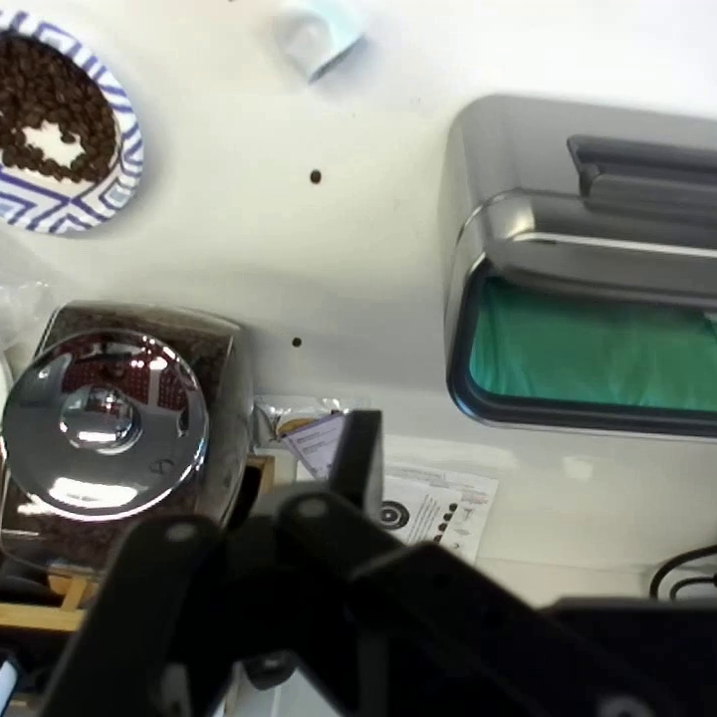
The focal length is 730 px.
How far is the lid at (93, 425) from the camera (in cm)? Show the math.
Real span ≈ 12.6 cm
Edges: (3, 425), (207, 425)
Span in the image = 207 − 3 = 204 px
Depth = focal length × real span / span in the image = 730 × 12.6 / 204 = 45.1 cm
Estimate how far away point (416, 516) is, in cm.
76.4
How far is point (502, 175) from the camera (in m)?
0.412
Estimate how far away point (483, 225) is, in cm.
37.0
